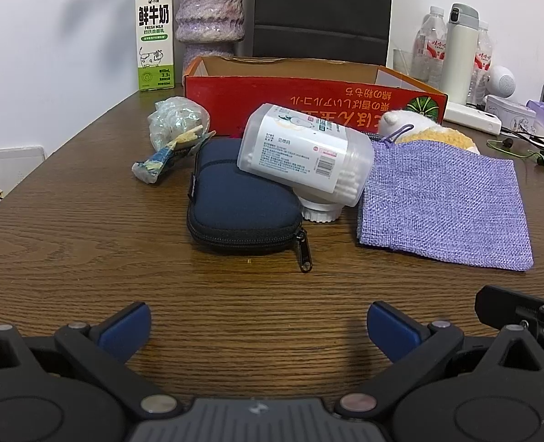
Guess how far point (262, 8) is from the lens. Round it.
21 in
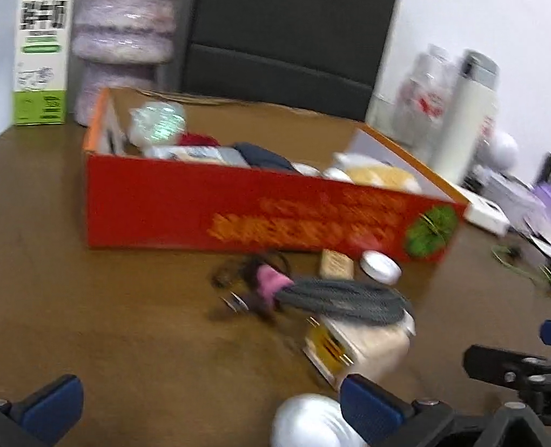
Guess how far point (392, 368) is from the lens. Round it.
9 in
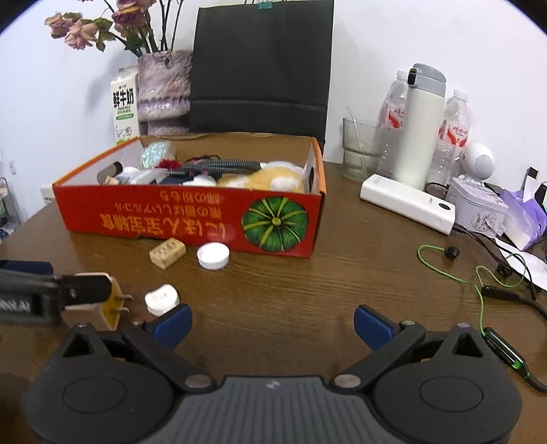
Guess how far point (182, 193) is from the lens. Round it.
8 in
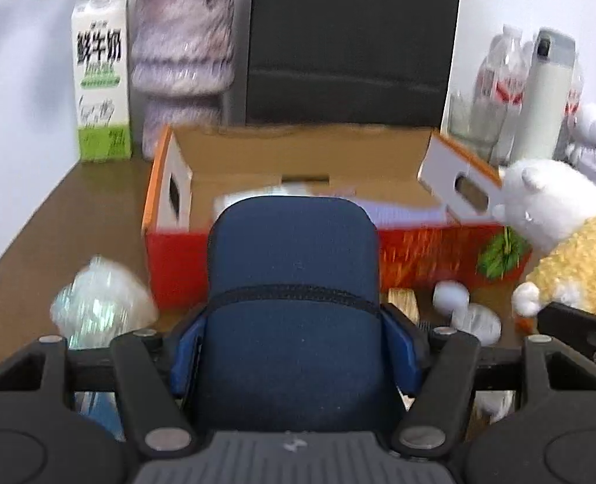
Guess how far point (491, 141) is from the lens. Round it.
22 in
